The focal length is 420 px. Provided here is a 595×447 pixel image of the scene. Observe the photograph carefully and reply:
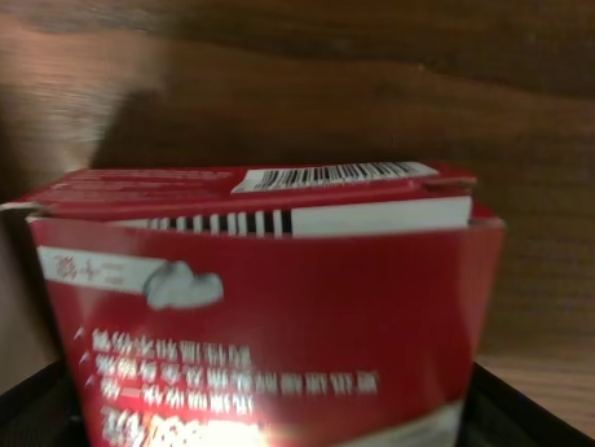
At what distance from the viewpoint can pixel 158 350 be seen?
0.060 metres

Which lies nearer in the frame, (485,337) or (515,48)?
(515,48)

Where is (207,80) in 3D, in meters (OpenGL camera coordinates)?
(-0.017, 0.027, -0.079)

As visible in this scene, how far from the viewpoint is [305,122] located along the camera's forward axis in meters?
0.081

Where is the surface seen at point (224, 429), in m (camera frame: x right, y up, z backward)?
(-0.011, -0.032, -0.063)

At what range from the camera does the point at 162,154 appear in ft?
0.277

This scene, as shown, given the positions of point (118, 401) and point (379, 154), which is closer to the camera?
point (118, 401)

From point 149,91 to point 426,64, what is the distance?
0.052 m

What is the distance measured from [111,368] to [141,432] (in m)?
0.012

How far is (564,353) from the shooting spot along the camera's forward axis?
101mm

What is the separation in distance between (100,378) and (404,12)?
0.257 feet

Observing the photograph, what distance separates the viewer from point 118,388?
2.45 inches

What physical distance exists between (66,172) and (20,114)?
0.048ft

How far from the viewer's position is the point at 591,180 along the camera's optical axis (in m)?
0.085

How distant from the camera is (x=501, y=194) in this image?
0.283 feet

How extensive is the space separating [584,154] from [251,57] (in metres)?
0.065

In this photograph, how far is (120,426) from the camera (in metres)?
0.065

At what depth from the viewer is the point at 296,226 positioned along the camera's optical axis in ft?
0.179

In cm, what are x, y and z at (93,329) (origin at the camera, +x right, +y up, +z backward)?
(-3.0, -1.5, -5.9)
